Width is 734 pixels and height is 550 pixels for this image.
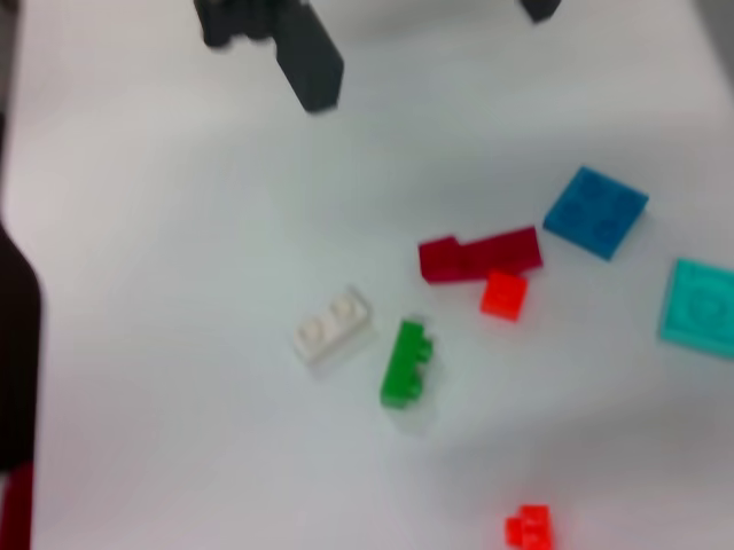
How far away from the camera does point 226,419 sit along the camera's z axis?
26.7cm

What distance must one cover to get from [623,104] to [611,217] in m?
0.067

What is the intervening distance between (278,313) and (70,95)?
0.545 feet

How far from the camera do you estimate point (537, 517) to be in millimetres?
231

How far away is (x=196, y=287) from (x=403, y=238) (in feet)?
0.295

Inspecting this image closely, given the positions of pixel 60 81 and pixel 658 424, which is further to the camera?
pixel 60 81

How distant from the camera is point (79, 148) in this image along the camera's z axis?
333 mm

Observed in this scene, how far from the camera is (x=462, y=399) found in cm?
26.4

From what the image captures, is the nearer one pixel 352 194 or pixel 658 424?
pixel 658 424

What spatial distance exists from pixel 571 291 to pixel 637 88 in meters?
0.109

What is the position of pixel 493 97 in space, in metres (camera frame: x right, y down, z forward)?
(0.056, -0.085, 0.327)

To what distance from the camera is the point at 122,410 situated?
0.892ft

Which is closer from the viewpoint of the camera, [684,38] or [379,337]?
[379,337]

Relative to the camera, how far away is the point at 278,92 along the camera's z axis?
1.114 feet

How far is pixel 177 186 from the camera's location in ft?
1.047

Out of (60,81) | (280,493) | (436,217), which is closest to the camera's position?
(280,493)

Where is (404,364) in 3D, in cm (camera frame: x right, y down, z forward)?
(1.1, 3.2, 25.7)

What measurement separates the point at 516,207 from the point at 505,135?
0.127 ft

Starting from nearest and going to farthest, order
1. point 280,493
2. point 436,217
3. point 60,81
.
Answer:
point 280,493, point 436,217, point 60,81

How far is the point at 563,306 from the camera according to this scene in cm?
27.8

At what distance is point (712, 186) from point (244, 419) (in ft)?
0.708

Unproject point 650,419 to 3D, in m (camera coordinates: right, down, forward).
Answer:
(0.101, 0.052, 0.255)

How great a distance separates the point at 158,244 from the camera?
0.306 metres
